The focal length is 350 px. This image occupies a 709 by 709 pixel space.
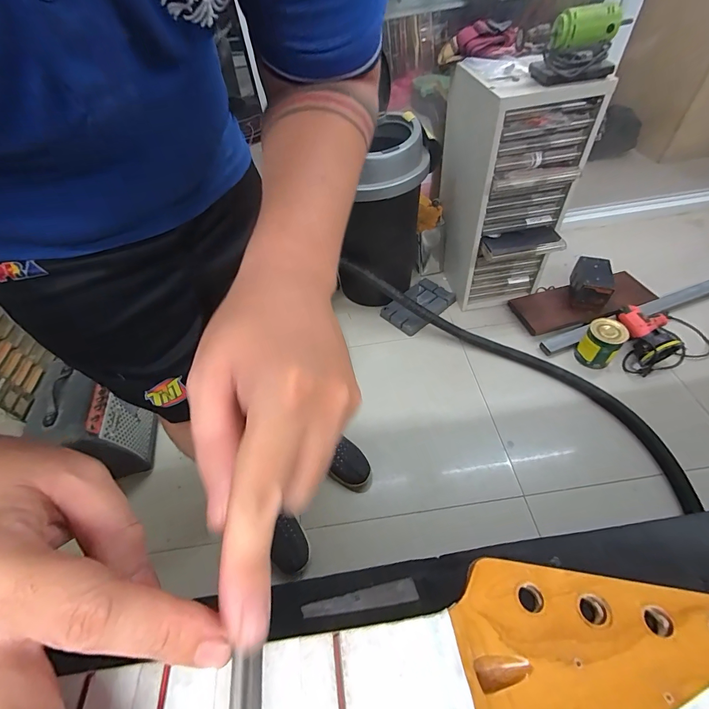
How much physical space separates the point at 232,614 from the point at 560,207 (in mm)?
1280

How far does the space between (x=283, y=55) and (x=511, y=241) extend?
1056mm

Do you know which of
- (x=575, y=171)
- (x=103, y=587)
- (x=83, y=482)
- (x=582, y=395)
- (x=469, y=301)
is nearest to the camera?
(x=103, y=587)

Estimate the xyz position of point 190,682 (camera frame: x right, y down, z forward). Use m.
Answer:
(-0.062, 0.124, 0.133)

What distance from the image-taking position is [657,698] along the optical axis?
5.03 inches

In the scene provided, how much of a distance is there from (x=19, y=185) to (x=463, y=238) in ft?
3.811

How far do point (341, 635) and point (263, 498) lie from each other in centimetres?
6.2

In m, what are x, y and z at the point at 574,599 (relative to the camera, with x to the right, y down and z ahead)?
(0.093, 0.103, 0.148)

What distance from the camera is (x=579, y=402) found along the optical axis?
110.4 centimetres

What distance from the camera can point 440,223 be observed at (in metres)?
1.362

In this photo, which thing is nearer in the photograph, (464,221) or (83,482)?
(83,482)

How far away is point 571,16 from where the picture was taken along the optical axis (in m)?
0.745

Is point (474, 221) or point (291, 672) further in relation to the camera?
point (474, 221)

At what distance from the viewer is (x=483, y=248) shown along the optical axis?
111.4 cm

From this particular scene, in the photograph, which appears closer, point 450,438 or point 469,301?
point 450,438

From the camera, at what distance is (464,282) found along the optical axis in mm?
1292

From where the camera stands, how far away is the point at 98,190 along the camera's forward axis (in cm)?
32.5

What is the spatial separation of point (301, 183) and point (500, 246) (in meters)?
1.052

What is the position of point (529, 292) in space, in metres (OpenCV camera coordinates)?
(0.660, -0.234, 1.318)

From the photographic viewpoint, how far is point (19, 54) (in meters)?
0.169

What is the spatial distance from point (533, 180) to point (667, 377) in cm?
77.3

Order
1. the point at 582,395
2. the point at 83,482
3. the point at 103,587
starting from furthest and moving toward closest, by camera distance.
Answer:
the point at 582,395, the point at 83,482, the point at 103,587

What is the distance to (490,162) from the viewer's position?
37.18 inches
